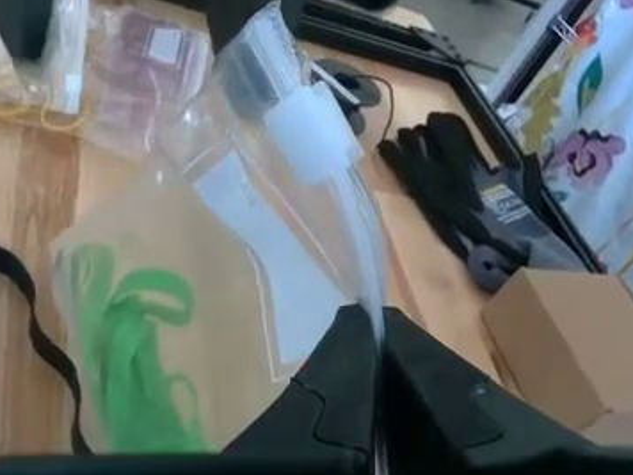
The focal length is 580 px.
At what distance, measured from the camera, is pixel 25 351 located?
0.264 meters

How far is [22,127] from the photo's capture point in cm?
35.7

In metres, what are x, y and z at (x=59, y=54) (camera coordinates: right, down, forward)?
(-0.173, -0.123, 0.387)

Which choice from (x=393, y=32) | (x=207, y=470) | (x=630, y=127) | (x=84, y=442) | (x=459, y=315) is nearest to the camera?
(x=207, y=470)

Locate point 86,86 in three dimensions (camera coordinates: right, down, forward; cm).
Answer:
(-15.5, -10.2, 38.8)

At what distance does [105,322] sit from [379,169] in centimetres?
29.1

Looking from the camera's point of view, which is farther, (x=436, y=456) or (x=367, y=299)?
(x=367, y=299)

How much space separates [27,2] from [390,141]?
0.431 meters

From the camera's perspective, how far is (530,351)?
0.372m

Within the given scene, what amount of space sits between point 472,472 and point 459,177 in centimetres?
45.8

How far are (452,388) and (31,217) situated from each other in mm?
299

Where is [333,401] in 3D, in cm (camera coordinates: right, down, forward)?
(0.2, 1.9, 6.9)

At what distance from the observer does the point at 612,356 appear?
0.357 meters

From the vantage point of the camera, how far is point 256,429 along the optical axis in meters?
0.062

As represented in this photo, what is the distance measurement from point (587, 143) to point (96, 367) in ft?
4.725

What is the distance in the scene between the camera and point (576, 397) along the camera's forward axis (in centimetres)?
33.8

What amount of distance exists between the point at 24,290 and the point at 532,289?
0.299 m

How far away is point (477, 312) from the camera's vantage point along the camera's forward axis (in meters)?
0.415

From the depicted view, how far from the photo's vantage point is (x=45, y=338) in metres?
0.268

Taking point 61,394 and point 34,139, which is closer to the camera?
point 61,394

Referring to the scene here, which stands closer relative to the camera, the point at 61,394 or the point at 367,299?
the point at 367,299

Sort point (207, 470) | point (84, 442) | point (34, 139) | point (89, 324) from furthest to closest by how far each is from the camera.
point (34, 139)
point (89, 324)
point (84, 442)
point (207, 470)

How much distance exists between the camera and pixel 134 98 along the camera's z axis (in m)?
0.401
